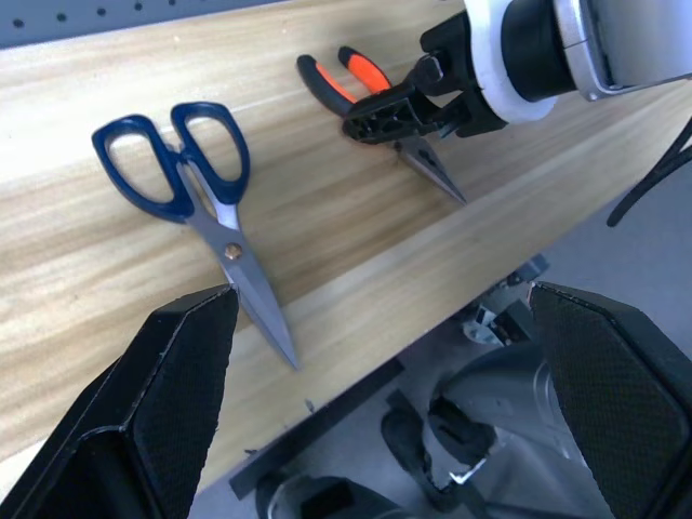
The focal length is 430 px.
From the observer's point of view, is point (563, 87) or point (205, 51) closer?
point (563, 87)

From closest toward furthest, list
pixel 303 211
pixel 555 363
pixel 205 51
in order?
pixel 555 363 < pixel 303 211 < pixel 205 51

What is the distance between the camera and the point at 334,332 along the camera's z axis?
244 millimetres

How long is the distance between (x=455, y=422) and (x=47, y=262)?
461mm

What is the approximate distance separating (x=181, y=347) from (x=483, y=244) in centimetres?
26.0

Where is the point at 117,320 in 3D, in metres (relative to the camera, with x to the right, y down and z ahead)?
(-0.116, 0.031, 0.217)

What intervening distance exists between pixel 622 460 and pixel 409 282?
0.659 ft

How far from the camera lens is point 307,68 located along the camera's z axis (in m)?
0.307

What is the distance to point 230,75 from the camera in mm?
313

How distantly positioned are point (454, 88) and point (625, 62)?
0.079 meters

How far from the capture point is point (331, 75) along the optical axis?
1.092ft

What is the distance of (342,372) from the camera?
234mm

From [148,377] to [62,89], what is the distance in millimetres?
287

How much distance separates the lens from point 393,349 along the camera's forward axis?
0.811 feet

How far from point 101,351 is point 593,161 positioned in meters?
0.401

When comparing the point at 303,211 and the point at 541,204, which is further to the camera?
the point at 541,204

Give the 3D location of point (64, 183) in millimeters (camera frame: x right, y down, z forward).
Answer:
(-161, -44, 243)

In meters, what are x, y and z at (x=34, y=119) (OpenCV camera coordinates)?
(-0.188, -0.085, 0.256)

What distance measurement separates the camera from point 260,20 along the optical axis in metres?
0.349

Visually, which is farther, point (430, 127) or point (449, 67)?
point (430, 127)

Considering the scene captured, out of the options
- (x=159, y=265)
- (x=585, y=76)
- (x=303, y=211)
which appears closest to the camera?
(x=585, y=76)

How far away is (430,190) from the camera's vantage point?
31.0cm

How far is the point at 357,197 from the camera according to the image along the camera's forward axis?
291 mm
